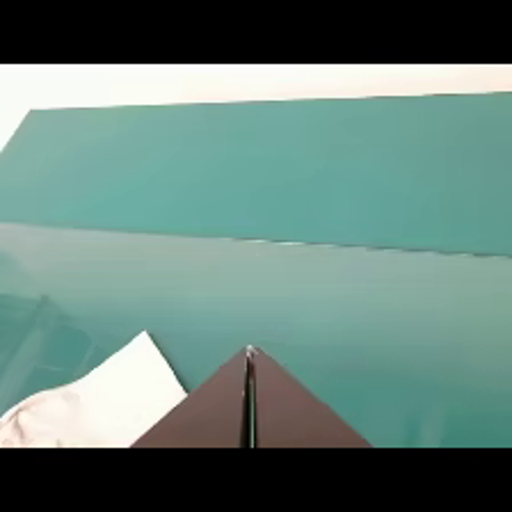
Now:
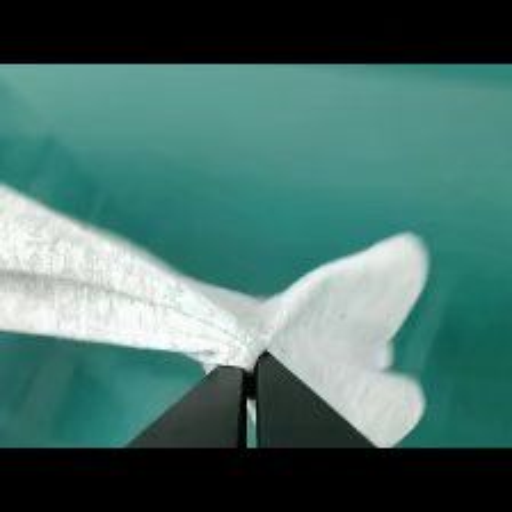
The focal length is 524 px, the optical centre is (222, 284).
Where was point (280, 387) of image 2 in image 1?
on the gripper
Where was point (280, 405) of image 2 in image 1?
on the gripper
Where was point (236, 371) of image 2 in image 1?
on the gripper
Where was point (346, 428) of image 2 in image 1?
on the gripper
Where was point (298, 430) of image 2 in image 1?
on the gripper
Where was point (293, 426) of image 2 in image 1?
on the gripper
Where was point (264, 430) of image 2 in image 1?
on the gripper
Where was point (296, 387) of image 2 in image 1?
on the gripper
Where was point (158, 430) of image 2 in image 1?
on the gripper
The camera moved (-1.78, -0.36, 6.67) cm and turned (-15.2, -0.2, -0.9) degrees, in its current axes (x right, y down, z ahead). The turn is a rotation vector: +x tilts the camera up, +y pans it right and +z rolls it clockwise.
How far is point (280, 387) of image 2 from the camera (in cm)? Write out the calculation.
Match in image 1: it moves with the camera, so can't triangulate
Depth by eye ~ 13.4 cm
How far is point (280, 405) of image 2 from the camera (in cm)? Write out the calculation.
Match in image 1: it moves with the camera, so can't triangulate
Depth by eye ~ 12.3 cm
